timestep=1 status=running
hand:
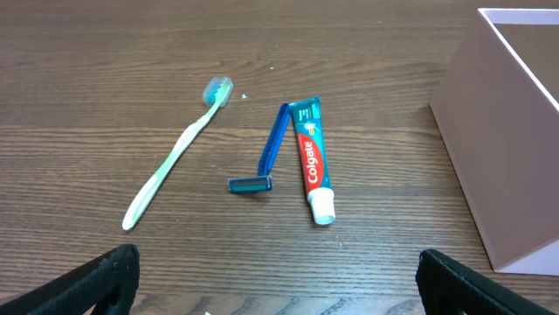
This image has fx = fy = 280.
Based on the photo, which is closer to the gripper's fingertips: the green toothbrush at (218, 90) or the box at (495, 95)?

the box

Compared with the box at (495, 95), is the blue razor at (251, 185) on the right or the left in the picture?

left

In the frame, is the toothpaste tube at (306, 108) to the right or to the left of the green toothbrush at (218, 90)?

right

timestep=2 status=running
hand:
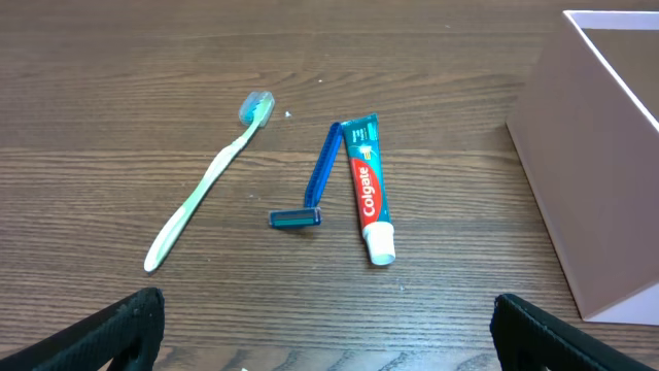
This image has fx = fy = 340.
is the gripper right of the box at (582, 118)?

no

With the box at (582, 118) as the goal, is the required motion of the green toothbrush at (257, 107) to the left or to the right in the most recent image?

right

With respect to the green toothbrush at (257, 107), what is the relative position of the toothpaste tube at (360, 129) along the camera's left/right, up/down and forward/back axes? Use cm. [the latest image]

right by 9.4 centimeters, down by 2.3 centimeters and back by 1.8 centimeters

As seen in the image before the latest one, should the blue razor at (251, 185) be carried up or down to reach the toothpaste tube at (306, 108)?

up

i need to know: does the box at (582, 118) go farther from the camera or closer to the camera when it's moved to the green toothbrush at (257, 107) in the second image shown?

farther

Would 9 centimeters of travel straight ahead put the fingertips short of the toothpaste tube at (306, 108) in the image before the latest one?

yes

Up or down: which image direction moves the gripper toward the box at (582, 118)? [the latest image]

up

